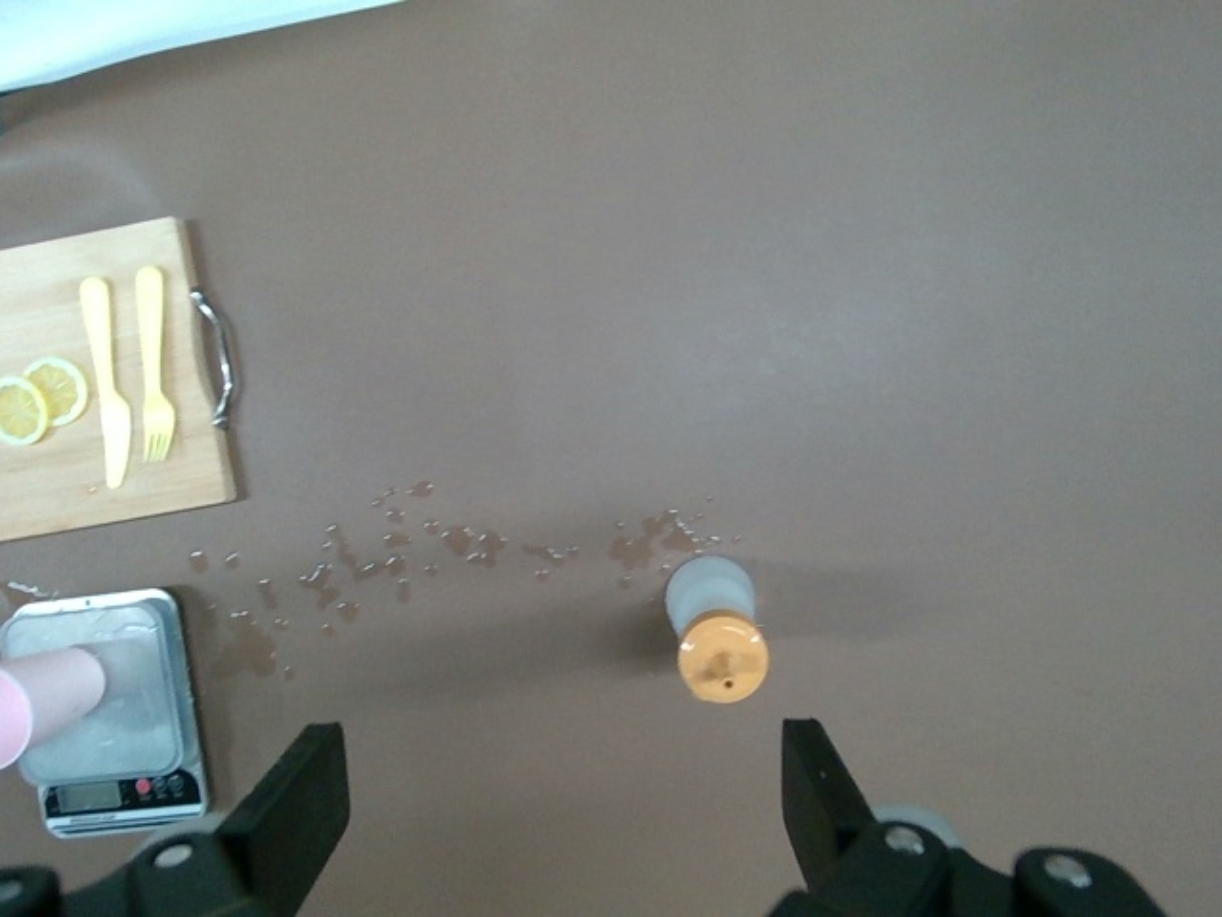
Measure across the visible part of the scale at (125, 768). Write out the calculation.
Physical size ≈ 20.5 cm
Opposite edges: (84, 598), (122, 832)
Apparent size = √((122 − 84)² + (832 − 598)²) = 237 px
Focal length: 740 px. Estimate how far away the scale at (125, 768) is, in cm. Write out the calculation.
Depth = focal length × physical size / apparent size = 740 × 20.5 / 237 = 64.0 cm
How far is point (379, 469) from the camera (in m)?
0.615
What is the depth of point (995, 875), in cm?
10.4
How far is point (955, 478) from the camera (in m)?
0.580
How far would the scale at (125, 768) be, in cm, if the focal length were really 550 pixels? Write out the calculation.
Depth = focal length × physical size / apparent size = 550 × 20.5 / 237 = 47.6 cm
